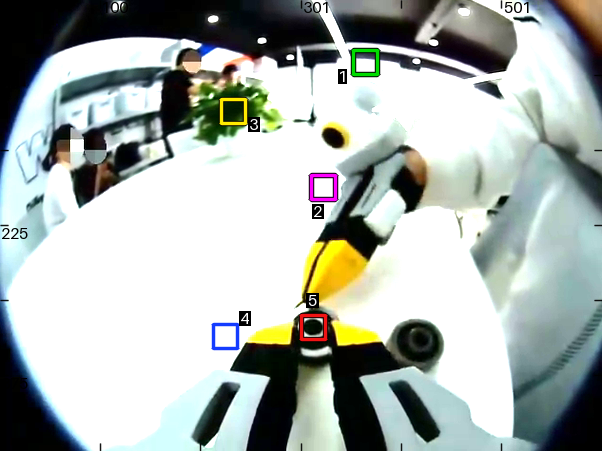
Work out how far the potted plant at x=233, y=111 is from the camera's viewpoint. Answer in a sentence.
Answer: The camera is separated from the potted plant at x=233, y=111 by 55.9 cm.
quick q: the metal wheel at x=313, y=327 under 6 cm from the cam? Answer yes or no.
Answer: No.
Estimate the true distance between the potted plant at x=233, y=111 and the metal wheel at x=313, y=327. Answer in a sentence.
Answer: The Euclidean distance from the potted plant at x=233, y=111 to the metal wheel at x=313, y=327 measures 66.3 cm.
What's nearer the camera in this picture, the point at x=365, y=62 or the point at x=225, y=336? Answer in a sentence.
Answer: Comparing the point at x=365, y=62 with the point at x=225, y=336, the nearer to the camera is the point at x=225, y=336.
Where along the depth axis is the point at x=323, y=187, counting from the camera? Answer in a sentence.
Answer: The distance from the camera to the point at x=323, y=187 is 38.0 cm.
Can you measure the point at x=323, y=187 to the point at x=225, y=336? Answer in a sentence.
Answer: The real-world distance between the point at x=323, y=187 and the point at x=225, y=336 is approximately 31.2 cm.
